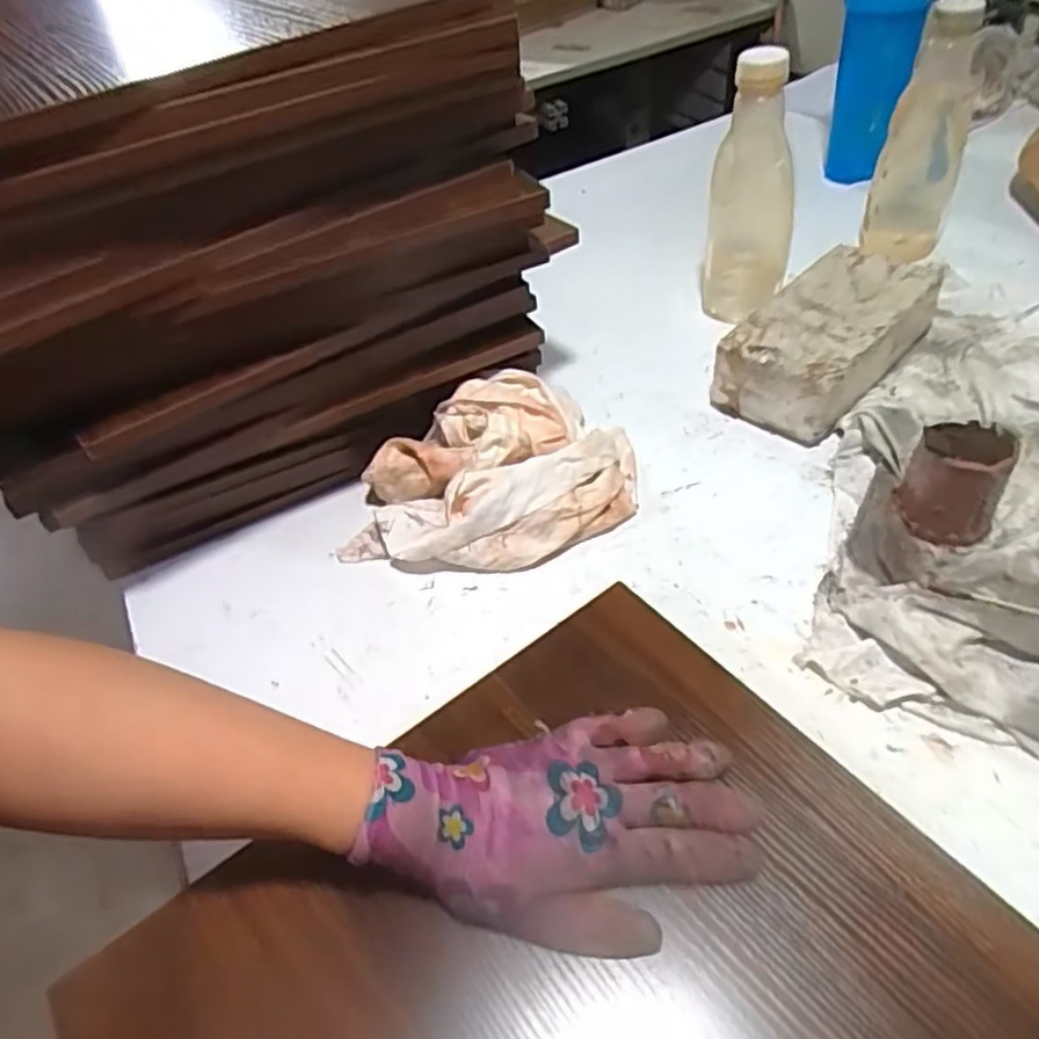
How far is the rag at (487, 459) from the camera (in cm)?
58.1
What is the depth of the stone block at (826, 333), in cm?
65.6
